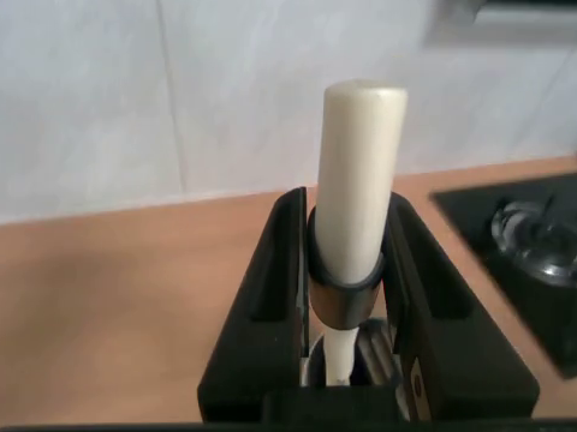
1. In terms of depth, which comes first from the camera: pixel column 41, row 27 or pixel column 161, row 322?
Pixel column 41, row 27
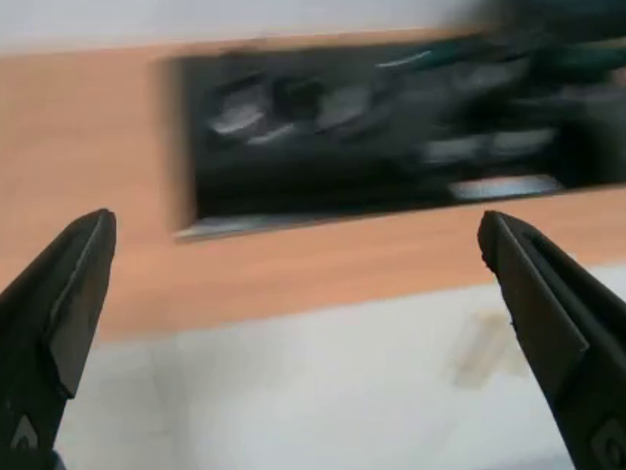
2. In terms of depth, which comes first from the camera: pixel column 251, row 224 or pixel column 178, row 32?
Pixel column 251, row 224
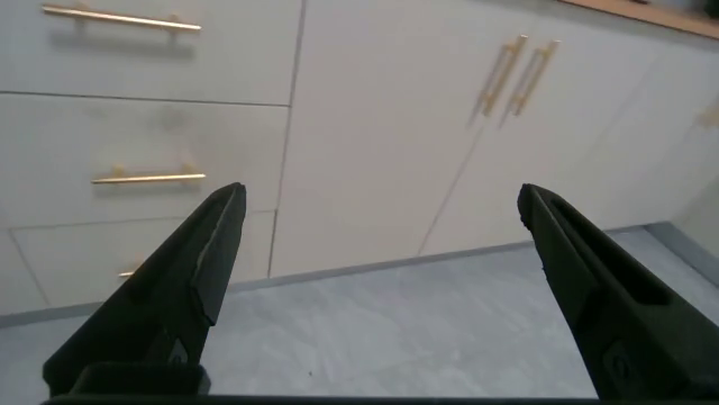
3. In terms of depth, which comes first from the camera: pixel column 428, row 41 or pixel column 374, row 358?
Pixel column 428, row 41
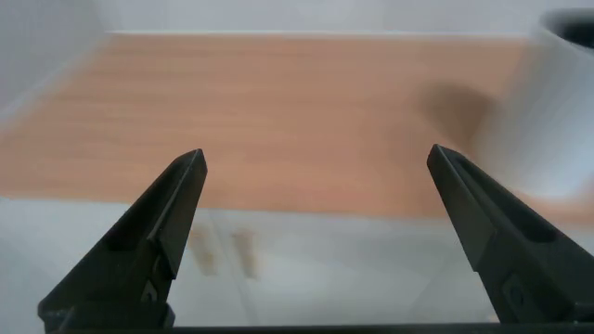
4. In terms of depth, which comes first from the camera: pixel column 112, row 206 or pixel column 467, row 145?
Pixel column 112, row 206
